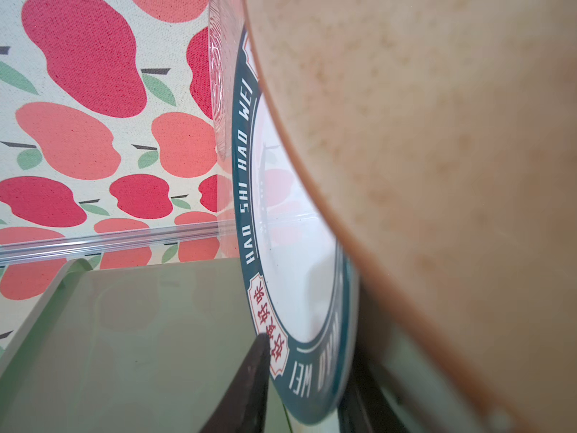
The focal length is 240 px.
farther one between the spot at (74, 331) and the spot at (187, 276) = the spot at (187, 276)
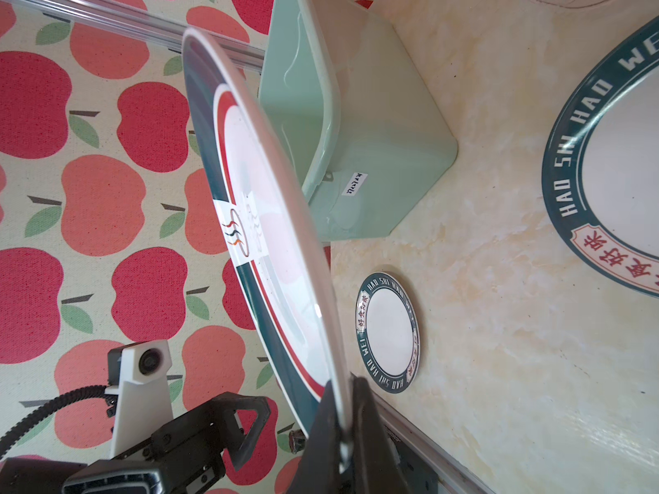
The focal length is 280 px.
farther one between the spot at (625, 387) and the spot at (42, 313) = the spot at (42, 313)
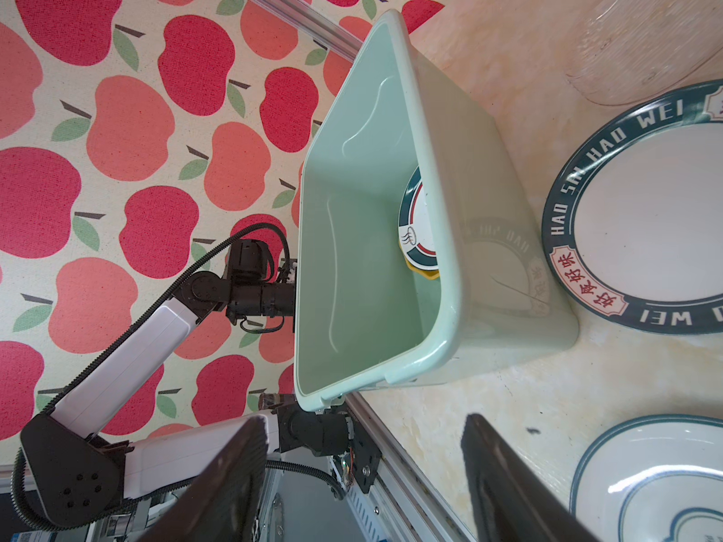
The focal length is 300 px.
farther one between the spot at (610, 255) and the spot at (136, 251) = the spot at (136, 251)
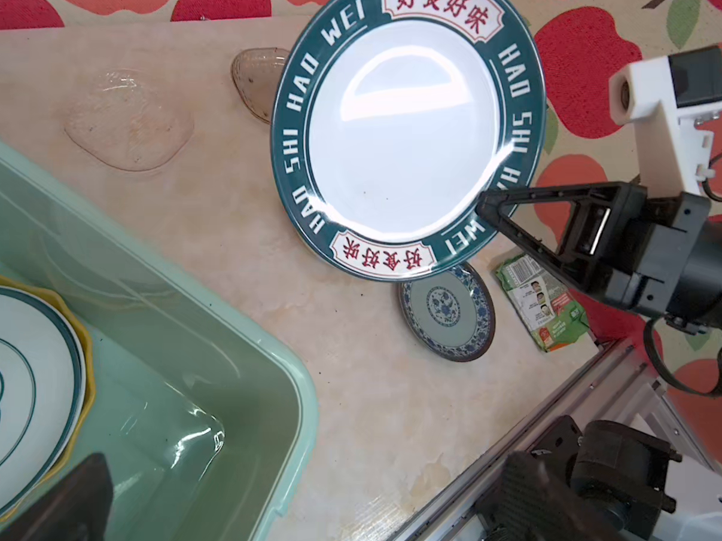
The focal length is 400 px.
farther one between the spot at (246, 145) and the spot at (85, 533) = the spot at (246, 145)
